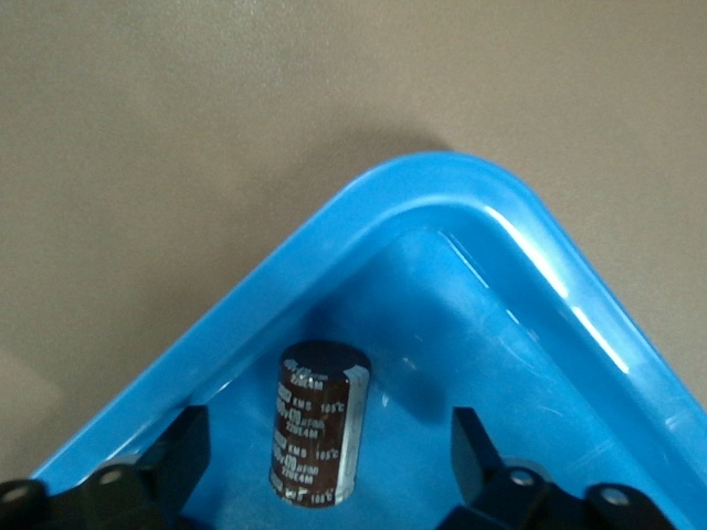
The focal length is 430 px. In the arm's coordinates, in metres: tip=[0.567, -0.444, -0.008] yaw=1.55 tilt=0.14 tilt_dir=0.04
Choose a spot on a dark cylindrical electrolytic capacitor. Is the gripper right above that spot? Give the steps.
Dark cylindrical electrolytic capacitor: pixel (325, 375)
Spot straight below the gripper: (330, 431)
Gap right in the image ≈ 0.001 m
Gap up in the image ≈ 0.038 m
Image right, in the arm's axes = (cos(yaw), sin(yaw)) = (cos(1.55), sin(1.55)) = (0.021, 1.000)
Image up, in the arm's axes = (-sin(yaw), cos(yaw)) = (-1.000, 0.021)
Move = gap right * image right + gap up * image up = 0.001 * (0.021, 1.000) + 0.038 * (-1.000, 0.021) = (-0.038, 0.002) m
Target = tip + move = (0.567, -0.444) + (-0.038, 0.002) = (0.529, -0.442) m
Length of the move = sqrt((-0.038)^2 + 0.002^2) = 0.038 m
Lined up (within 0.02 m)? 0.038 >= 0.02, so no
